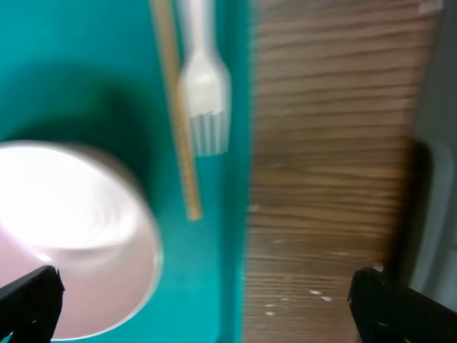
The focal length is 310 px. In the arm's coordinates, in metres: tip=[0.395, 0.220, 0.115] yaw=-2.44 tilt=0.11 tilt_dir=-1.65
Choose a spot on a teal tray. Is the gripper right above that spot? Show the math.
Teal tray: pixel (35, 70)
Going straight down, the gripper lands at: (193, 168)
Gap right in the image ≈ -0.088 m
Gap up in the image ≈ 0.059 m
Image right, in the arm's axes = (cos(yaw), sin(yaw)) = (cos(-2.44), sin(-2.44)) = (-0.764, -0.645)
Image up, in the arm's axes = (-sin(yaw), cos(yaw)) = (0.645, -0.764)
Move = gap right * image right + gap up * image up = -0.088 * (-0.764, -0.645) + 0.059 * (0.645, -0.764) = (0.105, 0.012) m
Goal = tip + move = (0.395, 0.220) + (0.105, 0.012) = (0.500, 0.232) m
Length of the move = sqrt(0.105^2 + 0.012^2) = 0.106 m
Lined up (within 0.02 m)? 0.106 >= 0.02, so no
